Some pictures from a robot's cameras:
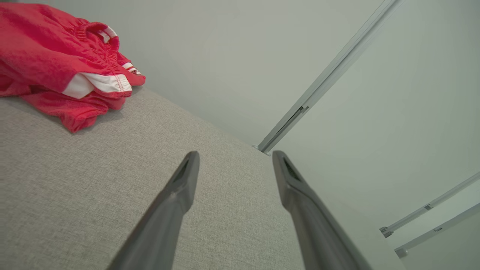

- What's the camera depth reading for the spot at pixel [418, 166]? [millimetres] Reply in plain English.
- 879 mm.
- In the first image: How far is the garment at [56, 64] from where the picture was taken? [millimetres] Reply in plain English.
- Close to 181 mm.
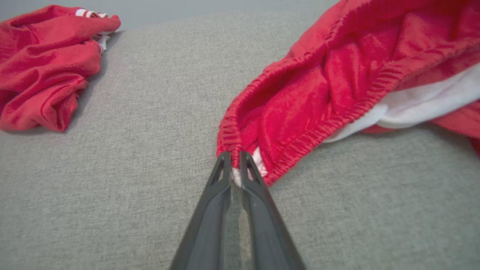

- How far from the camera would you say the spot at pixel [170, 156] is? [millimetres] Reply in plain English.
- About 129 mm from the camera.
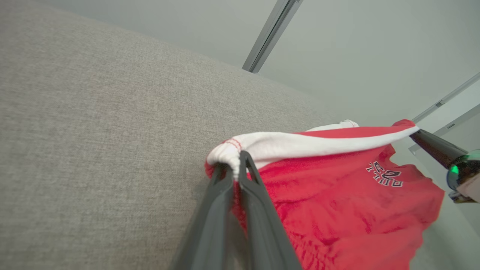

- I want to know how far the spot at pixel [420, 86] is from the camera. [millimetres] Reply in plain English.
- Its depth is about 814 mm.
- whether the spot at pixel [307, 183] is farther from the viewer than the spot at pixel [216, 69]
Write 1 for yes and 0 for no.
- 0
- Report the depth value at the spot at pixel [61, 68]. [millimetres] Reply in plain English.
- I'd say 136 mm.
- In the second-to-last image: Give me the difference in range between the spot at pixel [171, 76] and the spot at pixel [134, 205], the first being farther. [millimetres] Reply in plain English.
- By about 65 mm.
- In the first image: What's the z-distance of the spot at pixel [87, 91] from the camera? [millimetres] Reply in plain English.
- I'd say 216 mm.
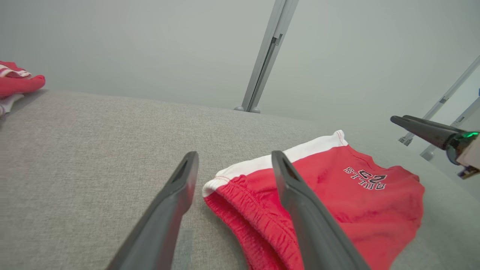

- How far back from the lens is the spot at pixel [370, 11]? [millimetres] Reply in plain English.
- About 579 mm from the camera.
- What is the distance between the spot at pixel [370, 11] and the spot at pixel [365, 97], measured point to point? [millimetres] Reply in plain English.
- About 347 mm apart.
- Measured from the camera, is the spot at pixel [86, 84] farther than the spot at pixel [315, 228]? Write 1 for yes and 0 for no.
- 1
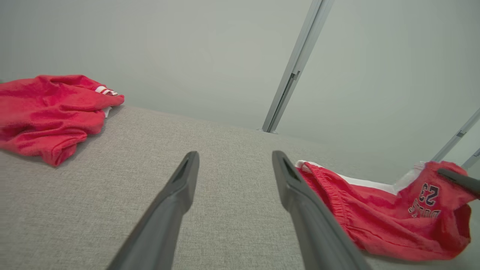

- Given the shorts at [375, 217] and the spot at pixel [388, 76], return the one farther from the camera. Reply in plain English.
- Farther: the spot at pixel [388, 76]
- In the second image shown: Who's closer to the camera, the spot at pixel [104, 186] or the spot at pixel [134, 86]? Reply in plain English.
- Looks like the spot at pixel [104, 186].
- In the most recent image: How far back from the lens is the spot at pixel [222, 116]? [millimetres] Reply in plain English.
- Its depth is about 745 mm.
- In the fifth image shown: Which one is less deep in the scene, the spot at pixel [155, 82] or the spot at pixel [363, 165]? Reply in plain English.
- The spot at pixel [363, 165], by the look of it.
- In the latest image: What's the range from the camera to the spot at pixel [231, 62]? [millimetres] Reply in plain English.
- It's about 637 mm away.
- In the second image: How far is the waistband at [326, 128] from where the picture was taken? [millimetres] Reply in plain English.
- Maybe 109 mm.
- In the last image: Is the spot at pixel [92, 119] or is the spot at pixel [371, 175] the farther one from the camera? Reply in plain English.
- That's the spot at pixel [371, 175].
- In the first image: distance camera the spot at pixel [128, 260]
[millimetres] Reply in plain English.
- Close to 52 mm.
